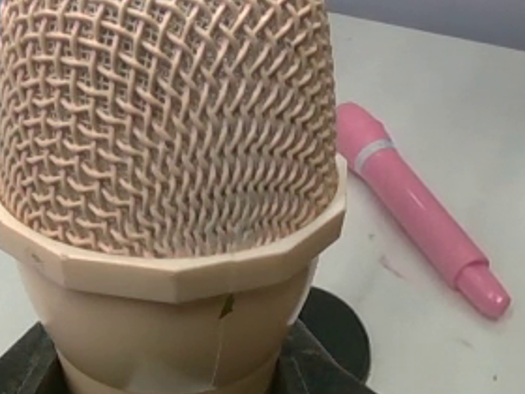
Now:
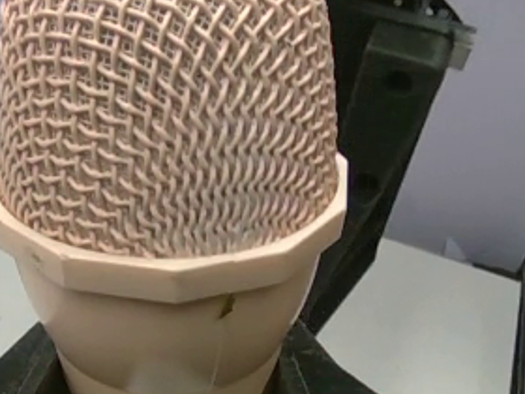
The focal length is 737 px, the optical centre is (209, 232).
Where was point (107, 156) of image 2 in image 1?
moved
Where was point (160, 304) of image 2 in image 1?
moved
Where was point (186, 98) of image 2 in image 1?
moved
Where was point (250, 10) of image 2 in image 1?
moved
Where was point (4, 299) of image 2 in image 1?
hidden
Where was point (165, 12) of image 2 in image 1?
moved
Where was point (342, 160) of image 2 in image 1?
moved
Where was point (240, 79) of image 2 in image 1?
moved
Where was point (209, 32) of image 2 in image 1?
moved
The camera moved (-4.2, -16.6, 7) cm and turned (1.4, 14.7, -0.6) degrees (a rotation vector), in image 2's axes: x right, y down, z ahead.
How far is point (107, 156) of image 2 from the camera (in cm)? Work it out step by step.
In image 1: it moved, so can't triangulate
Depth by eye ≈ 8.3 cm
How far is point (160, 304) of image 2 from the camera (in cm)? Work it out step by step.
In image 1: it moved, so can't triangulate
Depth by eye ≈ 9.0 cm
